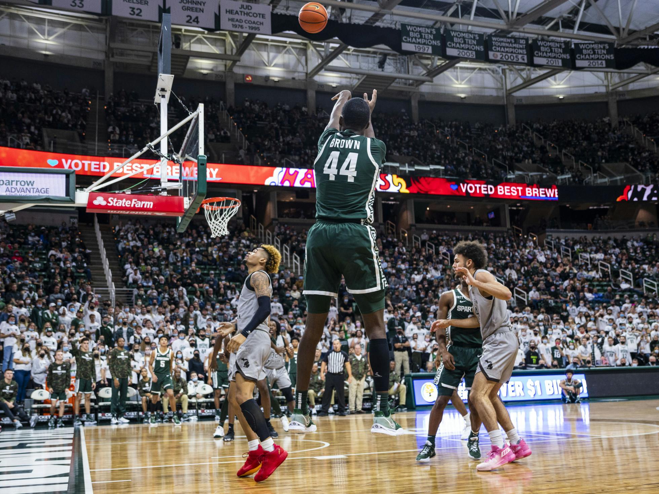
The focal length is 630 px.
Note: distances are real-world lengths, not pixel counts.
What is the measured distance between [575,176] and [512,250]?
7581 millimetres

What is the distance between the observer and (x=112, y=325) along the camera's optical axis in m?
17.1

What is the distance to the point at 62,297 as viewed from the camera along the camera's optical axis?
18126 millimetres

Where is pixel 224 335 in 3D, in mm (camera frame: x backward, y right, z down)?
(-6041, -1004, 843)

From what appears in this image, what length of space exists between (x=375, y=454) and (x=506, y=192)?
2836cm

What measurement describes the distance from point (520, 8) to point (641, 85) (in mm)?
14153

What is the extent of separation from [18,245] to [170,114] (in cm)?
1161

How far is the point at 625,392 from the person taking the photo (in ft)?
57.2

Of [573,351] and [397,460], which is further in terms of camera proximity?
[573,351]

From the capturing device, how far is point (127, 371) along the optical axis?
1435cm

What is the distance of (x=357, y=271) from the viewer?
455cm

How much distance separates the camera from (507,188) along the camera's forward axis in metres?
32.9

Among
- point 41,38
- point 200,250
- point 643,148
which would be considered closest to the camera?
point 200,250

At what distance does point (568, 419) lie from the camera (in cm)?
1119

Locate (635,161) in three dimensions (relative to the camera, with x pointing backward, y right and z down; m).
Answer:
(-36.71, 17.78, -4.98)

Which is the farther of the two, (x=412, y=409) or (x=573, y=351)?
(x=573, y=351)

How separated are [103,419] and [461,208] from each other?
26.9 m

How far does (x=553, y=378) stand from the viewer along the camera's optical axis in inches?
670

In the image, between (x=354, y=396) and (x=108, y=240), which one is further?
(x=108, y=240)

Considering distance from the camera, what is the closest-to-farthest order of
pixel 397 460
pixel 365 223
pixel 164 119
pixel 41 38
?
pixel 365 223, pixel 397 460, pixel 164 119, pixel 41 38

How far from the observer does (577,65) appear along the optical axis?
94.3 feet

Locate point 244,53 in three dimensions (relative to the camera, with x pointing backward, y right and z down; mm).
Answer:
(-34041, -4589, -10439)

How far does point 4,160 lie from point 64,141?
259 cm
